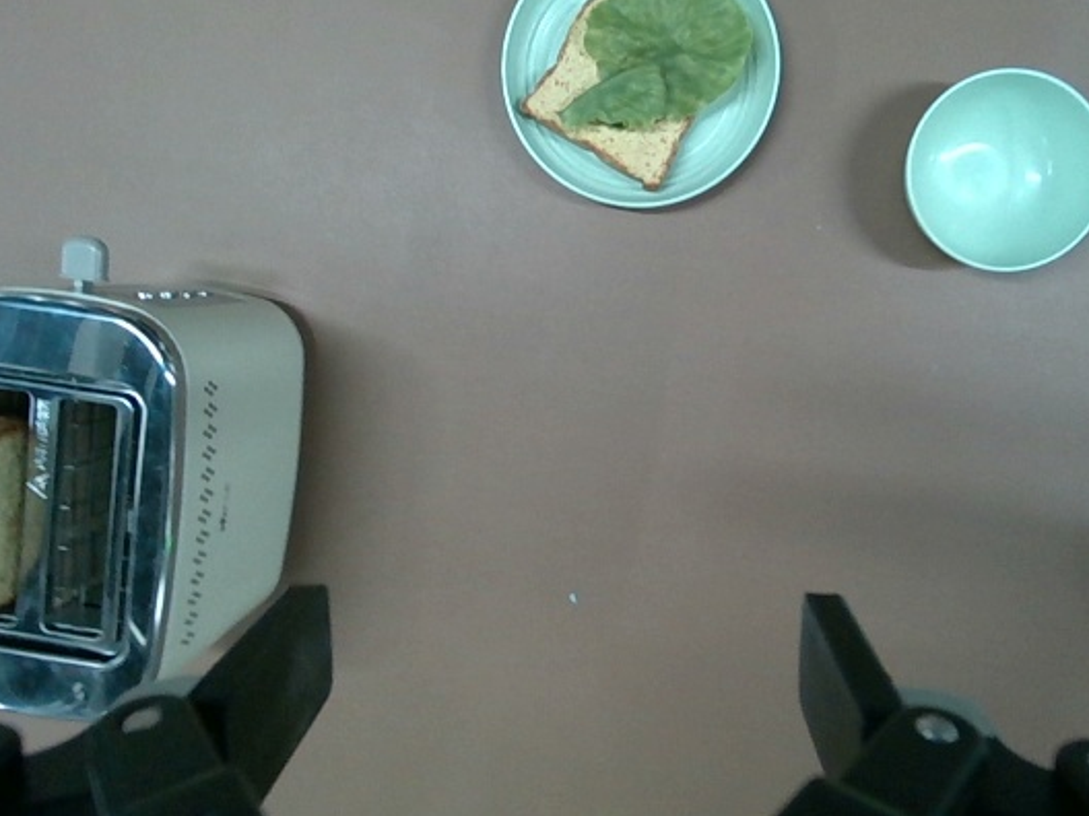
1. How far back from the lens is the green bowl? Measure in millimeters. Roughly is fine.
Around 567 mm.
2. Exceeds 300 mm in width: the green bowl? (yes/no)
No.
